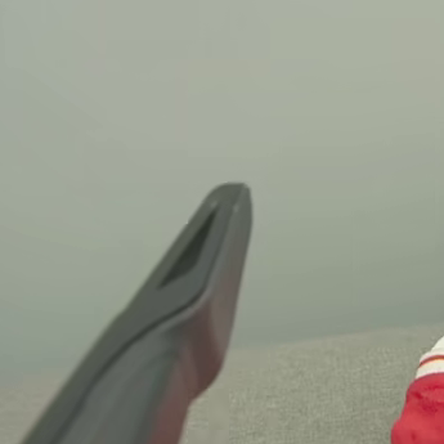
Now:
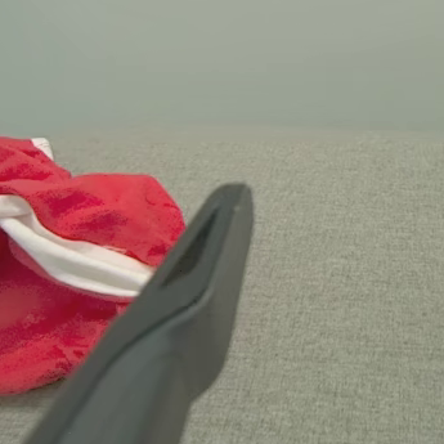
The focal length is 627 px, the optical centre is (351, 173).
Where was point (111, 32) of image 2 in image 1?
out of view
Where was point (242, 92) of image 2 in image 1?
[137, 286]
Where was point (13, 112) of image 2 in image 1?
out of view
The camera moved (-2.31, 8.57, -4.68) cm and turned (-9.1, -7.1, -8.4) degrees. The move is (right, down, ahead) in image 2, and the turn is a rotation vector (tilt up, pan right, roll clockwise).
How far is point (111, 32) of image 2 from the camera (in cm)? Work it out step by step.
Match in image 1: out of view, so can't triangulate
Depth by eye ≈ 76.5 cm
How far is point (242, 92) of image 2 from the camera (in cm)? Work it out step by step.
Match in image 1: (137, 286)
Lens distortion: small
Corrected for the turn = (137, 286) rotated by (9.1, 7.1, 8.4) degrees = (216, 158)
Shift in y = 158 − 92 = 66 px
Pixels from centre = 158 − 173 = -15 px
Depth = (focal length × move down − pixels from centre × move ahead) / shift = (627 × 8.57 − (-15) × (-4.68)) / 66 = (5373.39 − 70.2) / 66 = 5303.19 / 66 = 80.4 cm
